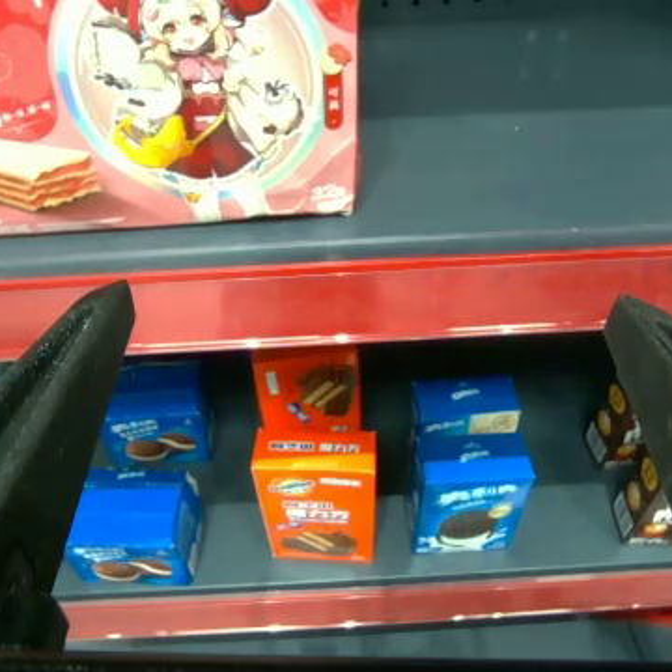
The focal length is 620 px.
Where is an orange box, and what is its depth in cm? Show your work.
Position in the image: (310, 467)
Edges: (259, 493), (374, 497)
Span in pixels = √((374 − 259)² + (497 − 493)²) = 115 px
True span ≈ 9.8 cm
Distance from the camera = focal length × true span ÷ span in pixels = 620 × 9.8 ÷ 115 = 52.8 cm
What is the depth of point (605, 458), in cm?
65.4
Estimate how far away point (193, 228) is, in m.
0.309
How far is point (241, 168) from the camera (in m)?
0.283
